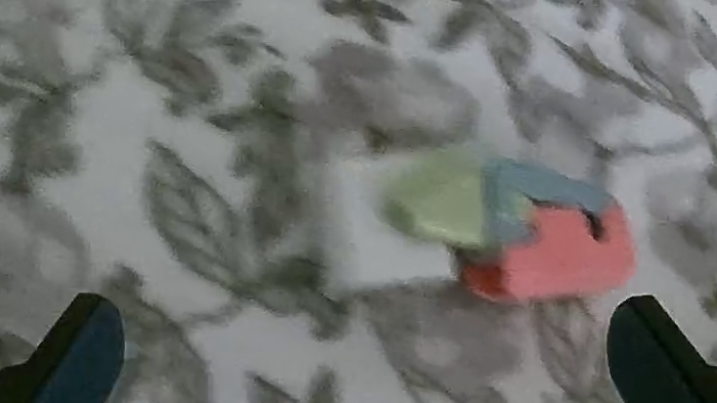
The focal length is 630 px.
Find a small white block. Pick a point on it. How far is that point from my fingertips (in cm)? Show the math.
Where the fingertips would meet: pixel (361, 292), depth ≈ 13.1 cm
Small white block: pixel (366, 254), depth ≈ 19.4 cm
Forward = object depth - fingertip depth = 19.4 - 13.1 = 6.3 cm
Right of the fingertips ≈ 0.2 cm
Down from the fingertips ≈ 0.4 cm
Distance = sqrt(forward^2 + right^2 + down^2) = sqrt(6.3^2 + 0.2^2 + 0.4^2) = 6.3 cm
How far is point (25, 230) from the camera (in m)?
0.19
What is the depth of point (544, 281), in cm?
20.1
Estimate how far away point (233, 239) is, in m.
0.21
